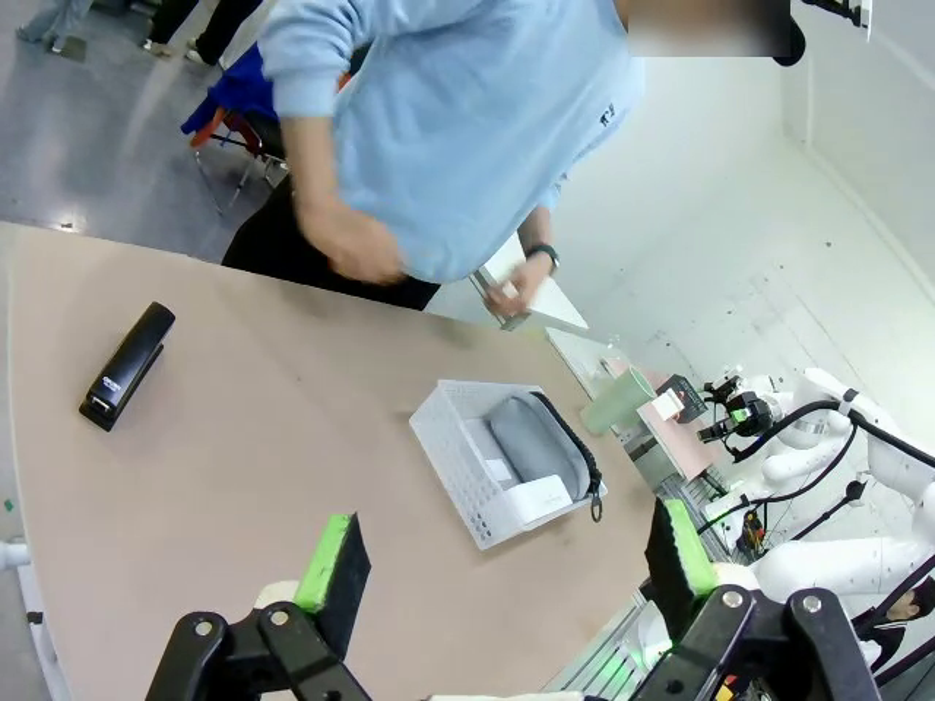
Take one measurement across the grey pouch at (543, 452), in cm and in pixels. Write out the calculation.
True span ≈ 23.9 cm
Opposite edges: (503, 402), (598, 519)
Apparent span = √((598 − 503)² + (519 − 402)²) = 151 px
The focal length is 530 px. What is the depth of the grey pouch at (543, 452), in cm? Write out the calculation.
Distance = focal length × true span / apparent span = 530 × 23.9 / 151 = 83.9 cm
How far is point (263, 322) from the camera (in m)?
0.592
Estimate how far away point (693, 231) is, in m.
3.281
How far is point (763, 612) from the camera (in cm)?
8.6
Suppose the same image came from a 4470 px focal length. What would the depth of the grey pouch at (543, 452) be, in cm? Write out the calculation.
Distance = focal length × true span / apparent span = 4470 × 23.9 / 151 = 707.5 cm
